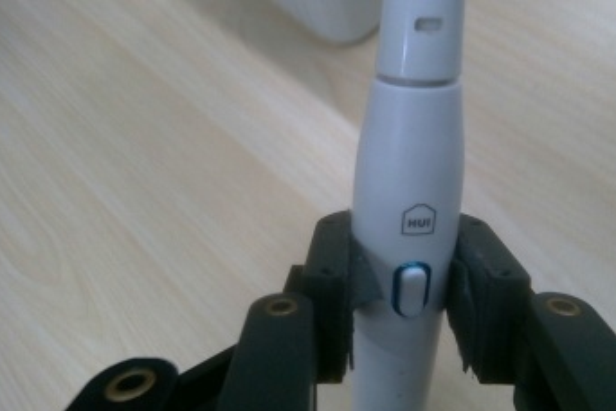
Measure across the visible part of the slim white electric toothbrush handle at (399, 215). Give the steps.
Real size ≈ 2.3 cm
Endpoints: (351, 211), (457, 220)
Apparent size = √((457 − 351)² + (220 − 211)²) = 106 px
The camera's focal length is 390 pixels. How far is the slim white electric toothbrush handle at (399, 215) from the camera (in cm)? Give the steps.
Distance from the camera = focal length × real size / apparent size = 390 × 2.3 / 106 = 8.5 cm
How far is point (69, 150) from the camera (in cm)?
25.2
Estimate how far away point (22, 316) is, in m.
0.222
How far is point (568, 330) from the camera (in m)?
0.063
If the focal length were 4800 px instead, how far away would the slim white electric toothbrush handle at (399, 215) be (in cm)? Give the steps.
Distance from the camera = focal length × real size / apparent size = 4800 × 2.3 / 106 = 104.2 cm
